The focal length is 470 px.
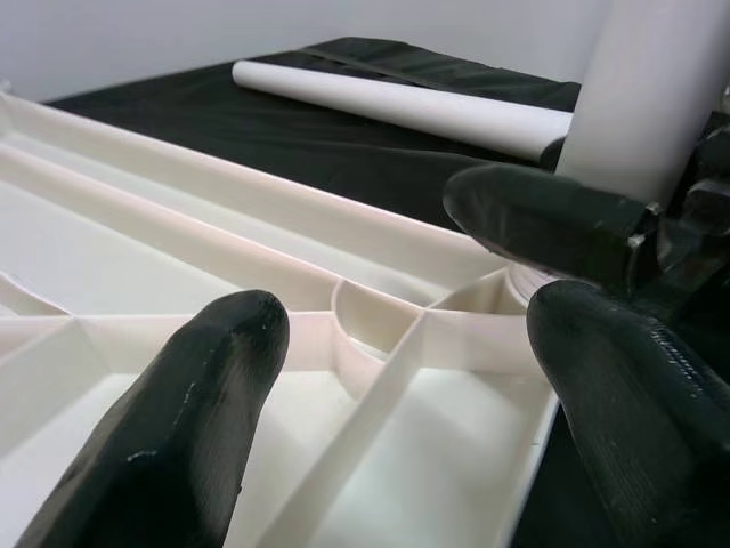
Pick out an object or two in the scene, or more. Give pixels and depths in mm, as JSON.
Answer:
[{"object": "ribbed underside", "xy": [171, 240], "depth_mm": 242}]

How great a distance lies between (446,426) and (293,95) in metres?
0.43

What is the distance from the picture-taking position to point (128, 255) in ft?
0.79

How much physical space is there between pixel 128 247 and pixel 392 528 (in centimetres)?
19.9

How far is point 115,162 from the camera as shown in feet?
1.07

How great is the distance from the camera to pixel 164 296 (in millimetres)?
212

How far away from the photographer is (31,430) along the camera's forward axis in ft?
0.49

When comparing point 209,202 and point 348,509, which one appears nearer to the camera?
point 348,509

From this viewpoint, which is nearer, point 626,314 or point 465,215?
point 626,314

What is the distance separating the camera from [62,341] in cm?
17.0

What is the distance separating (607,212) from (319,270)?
0.13 meters

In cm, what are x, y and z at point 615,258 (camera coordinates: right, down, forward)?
(5.3, -0.3, 10.0)

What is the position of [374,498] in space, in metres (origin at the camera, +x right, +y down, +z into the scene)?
(0.001, 0.069, 0.139)

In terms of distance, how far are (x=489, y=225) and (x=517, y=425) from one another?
0.08 m

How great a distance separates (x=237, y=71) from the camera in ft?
1.67

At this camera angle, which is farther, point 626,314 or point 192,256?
point 192,256

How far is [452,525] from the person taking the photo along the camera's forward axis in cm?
13.1

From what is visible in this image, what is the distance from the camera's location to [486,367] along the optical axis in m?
0.18
